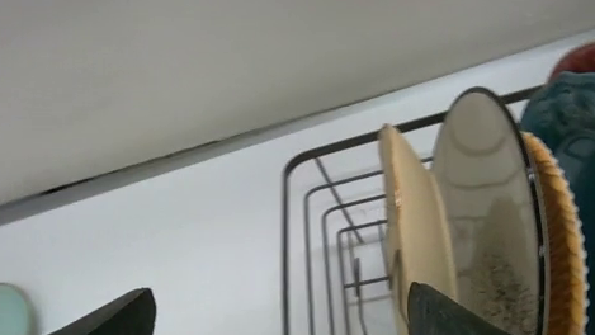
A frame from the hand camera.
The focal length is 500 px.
Query: left shift needed to align gripper with the dark teal plate @ [576, 114]?
A) No
B) Yes
Result: A
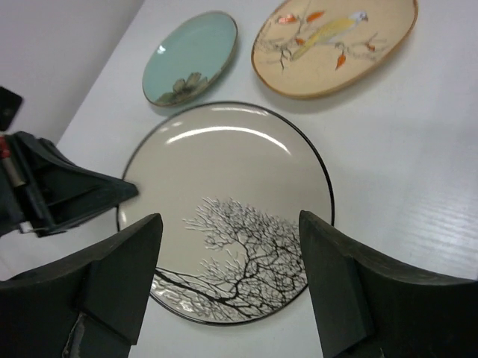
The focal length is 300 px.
Query: left shift needed to align gripper with the beige bird-and-branch plate @ [316, 46]?
A) Yes
B) No
Result: B
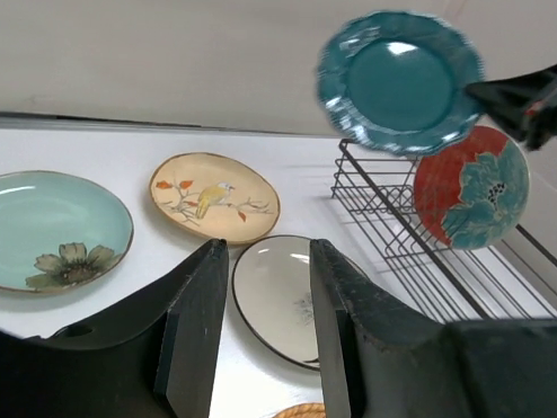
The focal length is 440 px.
Query: left shift needed to align gripper with the dark teal scalloped ceramic plate @ [395, 72]?
A) No
B) Yes
Result: A
